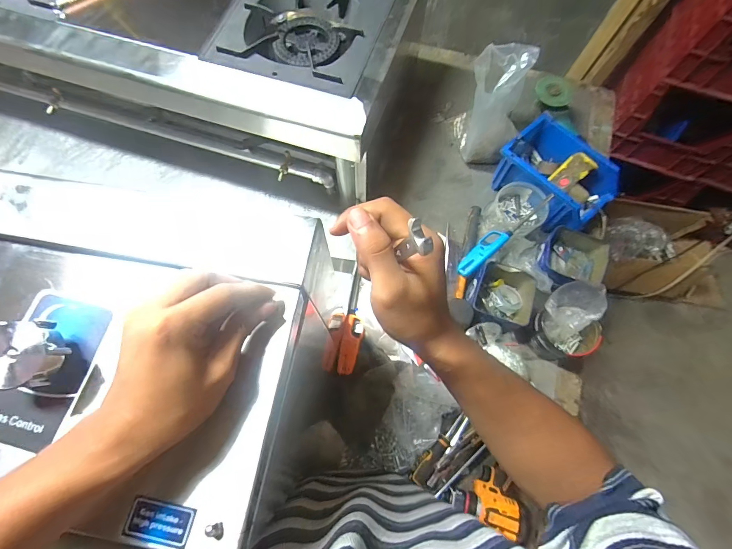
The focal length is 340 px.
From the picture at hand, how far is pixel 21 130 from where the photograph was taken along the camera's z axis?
97.9cm

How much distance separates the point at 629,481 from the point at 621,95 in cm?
173.3

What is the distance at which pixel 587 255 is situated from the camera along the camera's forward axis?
79.2 centimetres

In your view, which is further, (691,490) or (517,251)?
(691,490)

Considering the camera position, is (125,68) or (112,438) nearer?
(112,438)

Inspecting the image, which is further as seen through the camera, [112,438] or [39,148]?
[39,148]

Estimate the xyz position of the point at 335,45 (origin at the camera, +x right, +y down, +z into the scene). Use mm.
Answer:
(-62, -465, 695)

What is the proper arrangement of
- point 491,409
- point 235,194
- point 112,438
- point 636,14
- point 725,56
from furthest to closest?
point 636,14 → point 725,56 → point 235,194 → point 491,409 → point 112,438

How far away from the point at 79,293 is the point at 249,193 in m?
0.64

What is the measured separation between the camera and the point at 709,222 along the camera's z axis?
1.60m

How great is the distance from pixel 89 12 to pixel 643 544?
112.6cm

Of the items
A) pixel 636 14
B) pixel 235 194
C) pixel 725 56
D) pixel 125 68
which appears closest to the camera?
pixel 125 68

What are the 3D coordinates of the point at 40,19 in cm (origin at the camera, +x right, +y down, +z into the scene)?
(-64.9, -50.8, 67.8)

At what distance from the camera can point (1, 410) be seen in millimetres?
258

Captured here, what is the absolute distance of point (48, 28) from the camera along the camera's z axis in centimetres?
66.5

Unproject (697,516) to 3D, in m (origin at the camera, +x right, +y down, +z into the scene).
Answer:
(1.368, 0.998, 1.385)

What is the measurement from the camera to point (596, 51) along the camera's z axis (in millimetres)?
1487

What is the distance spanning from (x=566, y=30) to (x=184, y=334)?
6.800ft

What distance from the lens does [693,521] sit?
1384 millimetres

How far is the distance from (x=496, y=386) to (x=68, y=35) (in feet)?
3.13

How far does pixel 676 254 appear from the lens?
5.511ft

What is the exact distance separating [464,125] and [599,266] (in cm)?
49.3

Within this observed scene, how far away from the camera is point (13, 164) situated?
922 millimetres
